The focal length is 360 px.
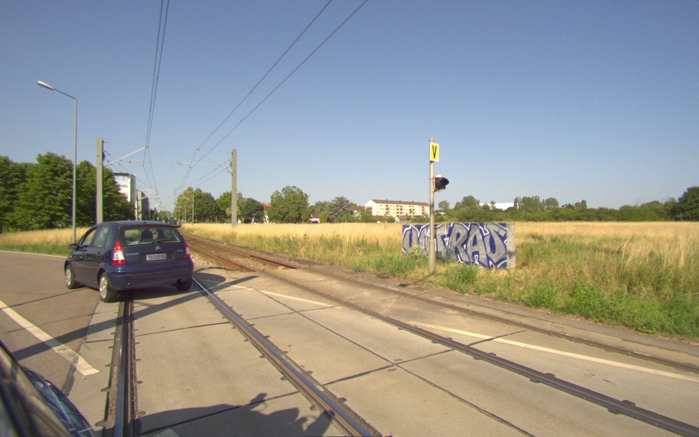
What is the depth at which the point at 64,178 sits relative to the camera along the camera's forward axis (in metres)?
47.6

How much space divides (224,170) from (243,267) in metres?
18.8

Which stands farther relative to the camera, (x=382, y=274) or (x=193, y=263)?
(x=382, y=274)

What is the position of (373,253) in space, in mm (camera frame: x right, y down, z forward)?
(1045, 1233, 12850)

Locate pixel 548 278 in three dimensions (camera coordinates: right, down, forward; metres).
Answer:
(4.00, 1.17, 7.13)

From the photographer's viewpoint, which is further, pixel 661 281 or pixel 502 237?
pixel 502 237

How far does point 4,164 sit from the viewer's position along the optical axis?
48.5 metres

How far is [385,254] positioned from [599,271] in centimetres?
601

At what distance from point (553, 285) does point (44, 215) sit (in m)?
56.5

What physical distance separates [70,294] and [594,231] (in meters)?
19.3

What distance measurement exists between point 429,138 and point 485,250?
332 cm

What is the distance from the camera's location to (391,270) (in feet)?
30.6

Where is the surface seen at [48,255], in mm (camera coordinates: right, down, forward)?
(-16372, 2055, 20130)

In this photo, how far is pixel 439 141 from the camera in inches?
326

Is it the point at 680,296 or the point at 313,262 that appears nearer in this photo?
the point at 680,296

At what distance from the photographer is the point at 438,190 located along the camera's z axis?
8.19 m

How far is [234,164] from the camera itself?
96.7 feet

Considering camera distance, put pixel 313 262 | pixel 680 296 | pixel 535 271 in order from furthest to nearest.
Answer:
pixel 313 262 > pixel 535 271 > pixel 680 296

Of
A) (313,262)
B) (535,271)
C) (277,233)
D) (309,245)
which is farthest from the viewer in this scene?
(277,233)

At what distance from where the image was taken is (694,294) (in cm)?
553

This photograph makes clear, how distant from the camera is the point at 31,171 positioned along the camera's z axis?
152 feet

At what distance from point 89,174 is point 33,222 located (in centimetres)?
1485

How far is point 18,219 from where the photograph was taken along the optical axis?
151 ft
